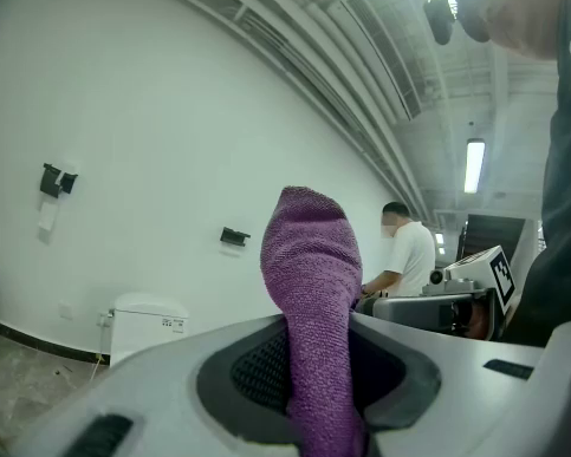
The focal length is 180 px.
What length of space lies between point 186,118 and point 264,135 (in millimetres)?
573

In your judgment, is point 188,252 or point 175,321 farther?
point 188,252

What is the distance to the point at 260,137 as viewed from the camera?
1298 mm

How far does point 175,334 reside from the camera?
0.78 meters

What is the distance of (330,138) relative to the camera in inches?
68.62

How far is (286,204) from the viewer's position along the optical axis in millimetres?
123

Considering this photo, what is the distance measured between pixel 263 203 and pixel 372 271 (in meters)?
2.19

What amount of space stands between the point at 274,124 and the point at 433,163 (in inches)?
91.03

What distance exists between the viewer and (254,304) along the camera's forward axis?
1405 millimetres

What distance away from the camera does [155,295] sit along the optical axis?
97.8cm

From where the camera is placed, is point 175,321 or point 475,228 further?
point 475,228

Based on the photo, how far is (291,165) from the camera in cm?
149.3

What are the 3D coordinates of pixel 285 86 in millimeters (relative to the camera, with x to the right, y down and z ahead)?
(-38, -1253, 1347)

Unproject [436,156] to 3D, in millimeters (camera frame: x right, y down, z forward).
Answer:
(2044, -1014, 1833)

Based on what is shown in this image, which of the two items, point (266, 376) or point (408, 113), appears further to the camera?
point (408, 113)

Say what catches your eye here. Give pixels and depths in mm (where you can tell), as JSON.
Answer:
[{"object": "cloth", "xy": [316, 328], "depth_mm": 82}, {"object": "toilet", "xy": [149, 326]}]

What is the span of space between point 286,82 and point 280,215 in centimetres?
178.4

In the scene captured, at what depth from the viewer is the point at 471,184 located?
1.56 m
